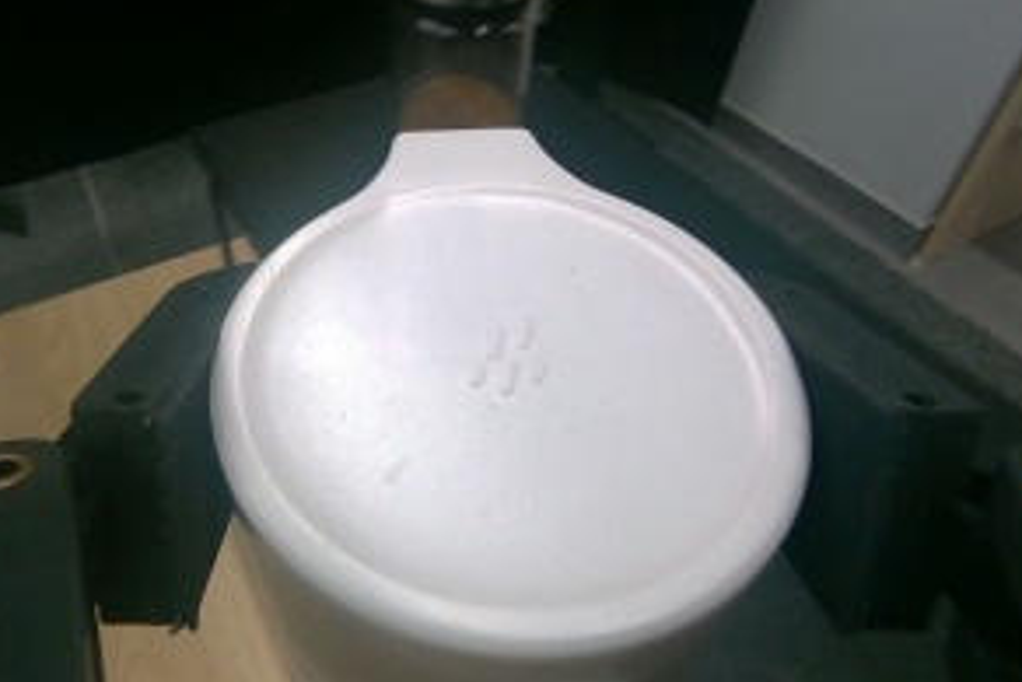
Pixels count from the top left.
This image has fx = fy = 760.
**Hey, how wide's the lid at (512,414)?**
6.0 cm

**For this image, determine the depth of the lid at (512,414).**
7.6 cm

